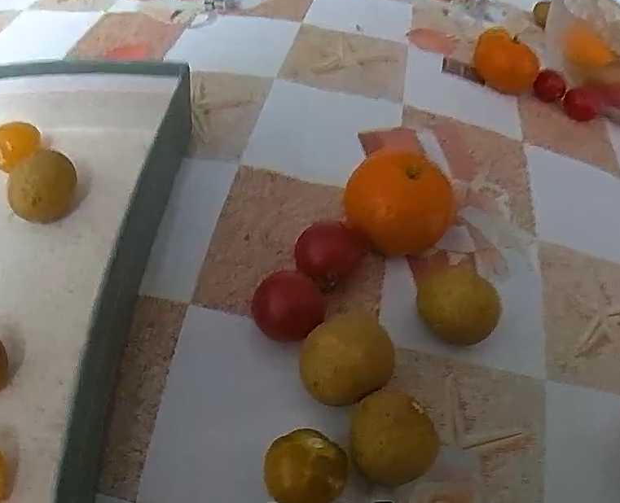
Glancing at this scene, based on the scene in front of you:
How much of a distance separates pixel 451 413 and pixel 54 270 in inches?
5.63

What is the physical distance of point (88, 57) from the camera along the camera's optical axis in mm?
250

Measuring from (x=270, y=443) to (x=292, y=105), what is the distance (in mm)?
156

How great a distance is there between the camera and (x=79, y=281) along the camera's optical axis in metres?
0.16

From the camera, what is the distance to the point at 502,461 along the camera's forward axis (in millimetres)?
142

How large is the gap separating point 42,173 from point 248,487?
0.13m

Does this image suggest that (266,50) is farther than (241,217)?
Yes

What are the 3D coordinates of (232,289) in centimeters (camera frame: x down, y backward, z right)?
(1.2, -16.8, -2.6)

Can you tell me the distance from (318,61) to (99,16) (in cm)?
14.7

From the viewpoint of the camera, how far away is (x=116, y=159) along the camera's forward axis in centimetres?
19.4

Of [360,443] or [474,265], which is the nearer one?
[360,443]

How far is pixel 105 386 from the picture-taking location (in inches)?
5.10

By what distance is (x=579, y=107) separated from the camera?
256 millimetres

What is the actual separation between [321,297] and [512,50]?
192 millimetres

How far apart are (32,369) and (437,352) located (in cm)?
13.4

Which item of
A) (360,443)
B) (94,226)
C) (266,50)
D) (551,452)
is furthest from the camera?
(266,50)

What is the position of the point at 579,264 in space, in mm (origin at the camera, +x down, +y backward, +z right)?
(0, -196, 115)

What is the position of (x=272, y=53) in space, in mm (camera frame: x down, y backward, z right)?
(-109, -258, -20)

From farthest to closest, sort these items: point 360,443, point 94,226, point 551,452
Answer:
point 94,226 → point 551,452 → point 360,443

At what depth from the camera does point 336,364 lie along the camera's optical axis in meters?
0.13

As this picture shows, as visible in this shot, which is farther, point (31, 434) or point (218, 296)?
point (218, 296)

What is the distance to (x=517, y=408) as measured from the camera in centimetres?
15.4

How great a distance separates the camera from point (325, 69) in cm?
25.3
